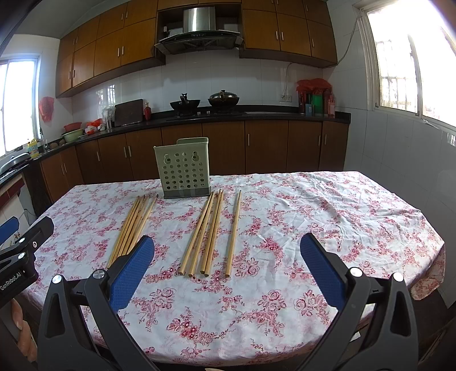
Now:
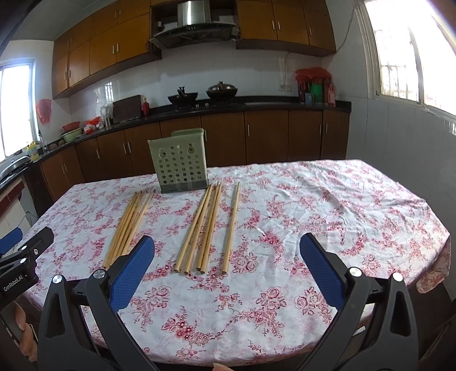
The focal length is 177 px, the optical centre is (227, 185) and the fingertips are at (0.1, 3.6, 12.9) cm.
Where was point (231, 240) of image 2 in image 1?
[234, 246]
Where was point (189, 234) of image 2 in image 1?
[193, 239]
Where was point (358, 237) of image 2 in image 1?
[353, 244]
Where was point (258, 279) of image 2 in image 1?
[260, 282]
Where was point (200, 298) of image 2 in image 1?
[204, 300]
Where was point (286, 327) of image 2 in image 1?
[286, 327]
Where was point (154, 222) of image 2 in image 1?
[157, 226]
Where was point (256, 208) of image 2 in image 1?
[257, 216]
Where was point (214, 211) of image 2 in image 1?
[217, 218]
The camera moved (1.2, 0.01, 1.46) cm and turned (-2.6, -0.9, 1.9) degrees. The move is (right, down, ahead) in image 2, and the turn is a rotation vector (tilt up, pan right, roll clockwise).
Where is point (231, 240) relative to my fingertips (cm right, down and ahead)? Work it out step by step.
Match in image 1: (234, 246)
Lens distortion: small
Corrected for the turn = (234, 246) rotated by (2.6, 0.9, -1.9) degrees = (239, 237)
Disparity in x = 239 - 231 = 8 px, too small to triangulate
Depth by eye ~ 27.6 cm
Right of the camera ~ 0.7 cm
Down from the camera ~ 9.0 cm
Offset = (right, down, depth) - fingertips = (0.7, 9.0, 27.6) - (0.1, 3.6, 12.9) = (0.6, 5.4, 14.7) cm
Between the fingers? no
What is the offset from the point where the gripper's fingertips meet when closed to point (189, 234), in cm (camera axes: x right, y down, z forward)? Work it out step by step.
Match in image 1: (193, 239)
Lens distortion: small
Corrected for the turn = (193, 239) rotated by (2.6, 0.9, -1.9) degrees = (198, 231)
Disparity in x = 198 - 189 = 9 px, too small to triangulate
Depth by eye ~ 28.9 cm
Right of the camera ~ -6.4 cm
Down from the camera ~ 8.4 cm
Offset = (right, down, depth) - fingertips = (-6.4, 8.4, 28.9) - (0.1, 3.6, 12.9) = (-6.5, 4.8, 16.0) cm
Between the fingers? no
